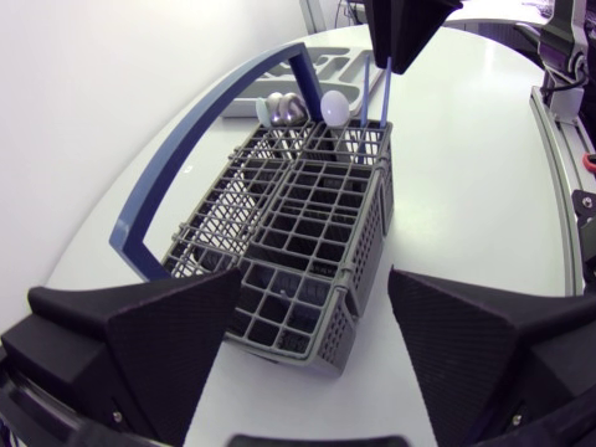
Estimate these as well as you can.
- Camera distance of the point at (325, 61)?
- 57.1 cm
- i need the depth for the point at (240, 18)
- 83.2 cm
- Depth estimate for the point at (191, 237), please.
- 22.4 cm
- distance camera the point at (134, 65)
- 56.8 cm
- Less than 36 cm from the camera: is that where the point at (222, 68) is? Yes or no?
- no
